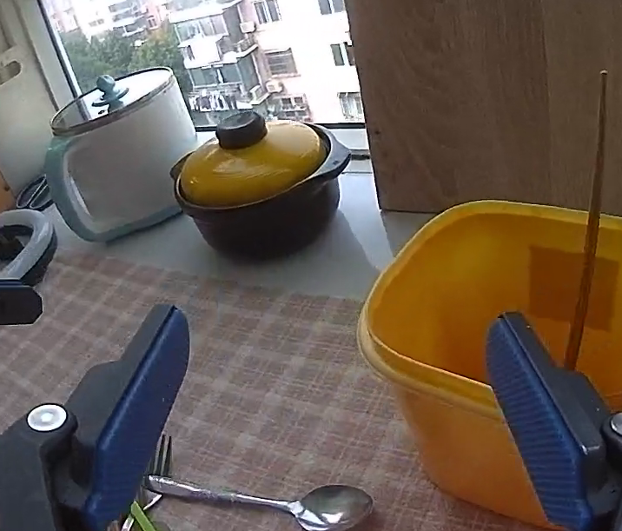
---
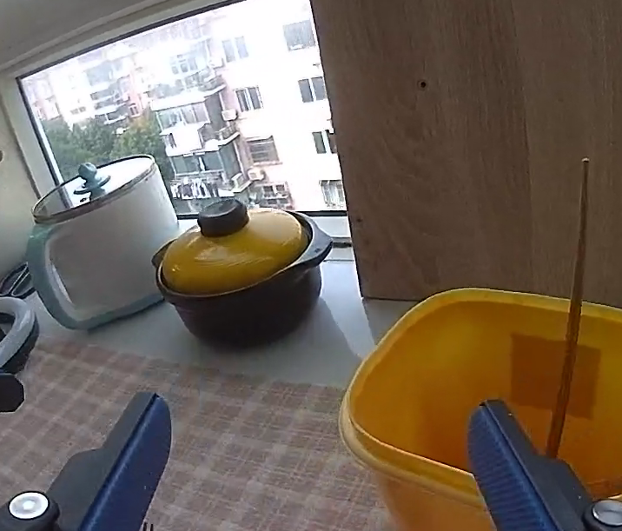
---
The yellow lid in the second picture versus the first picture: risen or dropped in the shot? dropped
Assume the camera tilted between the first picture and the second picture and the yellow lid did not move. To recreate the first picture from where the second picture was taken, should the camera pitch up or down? down
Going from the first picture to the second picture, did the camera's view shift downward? no
